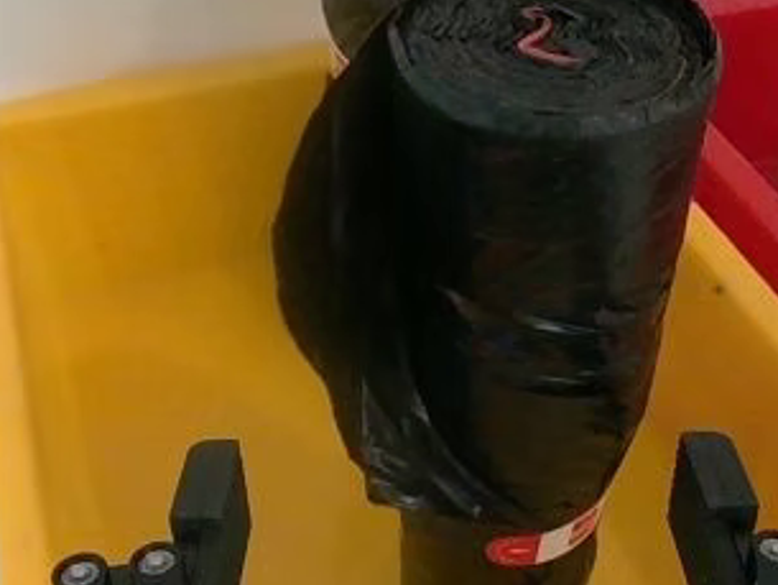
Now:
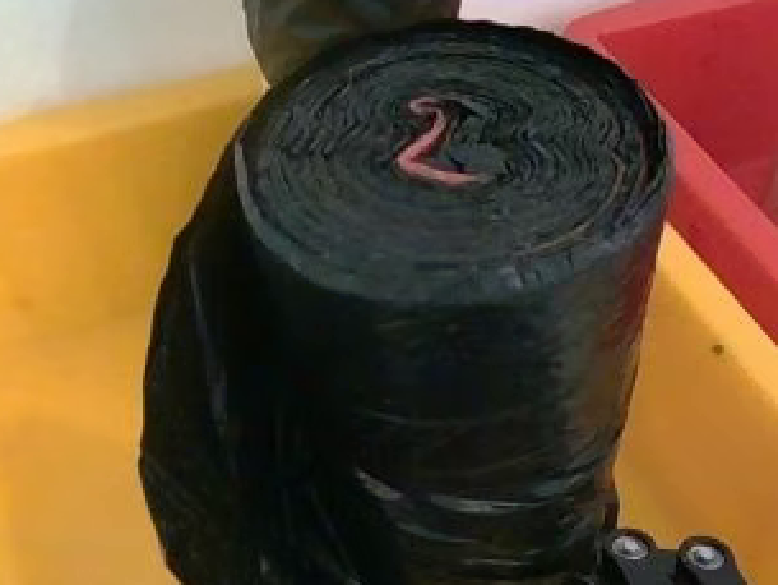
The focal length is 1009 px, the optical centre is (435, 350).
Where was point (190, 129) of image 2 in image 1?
[258, 95]
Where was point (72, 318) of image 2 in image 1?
[142, 264]
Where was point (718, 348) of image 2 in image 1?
[719, 289]
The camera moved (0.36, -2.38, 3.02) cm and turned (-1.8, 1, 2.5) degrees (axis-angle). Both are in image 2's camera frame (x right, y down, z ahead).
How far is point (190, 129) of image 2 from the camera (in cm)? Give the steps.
Match in image 1: (258, 95)
Lens distortion: small
Without the rotation = (258, 95) rotated by (1.8, -1, -2.5) degrees = (226, 69)
Shift in y = 69 - 129 = -60 px
Pixels from centre = 69 - 350 = -281 px
Depth = (focal length * move down - pixels from centre * move ahead) / shift = (1009 * (-2.38) - (-281) * 3.02) / (-60) = (-2401.42 - (-848.62)) / (-60) = -1552.8 / (-60) = 25.9 cm
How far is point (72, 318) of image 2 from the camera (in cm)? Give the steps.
Match in image 1: (142, 264)
Lens distortion: small
Without the rotation = (142, 264) rotated by (1.8, -1, -2.5) degrees = (118, 245)
Shift in y = 245 - 318 = -73 px
Pixels from centre = 245 - 350 = -105 px
Depth = (focal length * move down - pixels from centre * move ahead) / shift = (1009 * (-2.38) - (-105) * 3.02) / (-73) = (-2401.42 - (-317.1)) / (-73) = -2084.32 / (-73) = 28.6 cm
